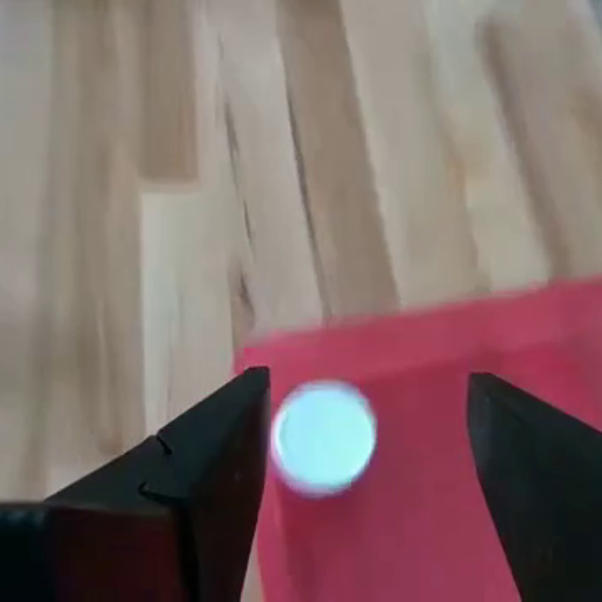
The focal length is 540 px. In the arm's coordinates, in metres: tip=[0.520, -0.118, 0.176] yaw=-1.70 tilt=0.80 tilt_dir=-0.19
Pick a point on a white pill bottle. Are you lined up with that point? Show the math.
White pill bottle: pixel (325, 437)
Where the gripper would land if lowered vertically: (342, 471)
Error right in the picture ~ -0.007 m
Error up in the picture ~ 0.012 m
Picture right, in the arm's axes = (cos(yaw), sin(yaw)) = (cos(-1.70), sin(-1.70)) = (-0.129, -0.992)
Picture up, in the arm's axes = (-sin(yaw), cos(yaw)) = (0.992, -0.129)
Move = error right * picture right + error up * picture up = -0.007 * (-0.129, -0.992) + 0.012 * (0.992, -0.129) = (0.013, 0.005) m
Goal = tip + move = (0.520, -0.118) + (0.013, 0.005) = (0.533, -0.113) m
Length of the move = sqrt(0.013**2 + 0.005**2) = 0.014 m
Lined up (within 0.02 m)? 0.014 < 0.02, so yes
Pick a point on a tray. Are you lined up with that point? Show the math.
Tray: pixel (576, 350)
Where the gripper would land if lowered vertically: (342, 471)
Error right in the picture ~ 0.130 m
Error up in the picture ~ 0.073 m
Picture right, in the arm's axes = (cos(yaw), sin(yaw)) = (cos(-1.70), sin(-1.70)) = (-0.129, -0.992)
Picture up, in the arm's axes = (-sin(yaw), cos(yaw)) = (0.992, -0.129)
Move = error right * picture right + error up * picture up = 0.130 * (-0.129, -0.992) + 0.073 * (0.992, -0.129) = (0.056, -0.138) m
Goal = tip + move = (0.520, -0.118) + (0.056, -0.138) = (0.576, -0.256) m
Length of the move = sqrt(0.056**2 + (-0.138)**2) = 0.149 m
Lined up (within 0.02 m)? 0.149 >= 0.02, so no
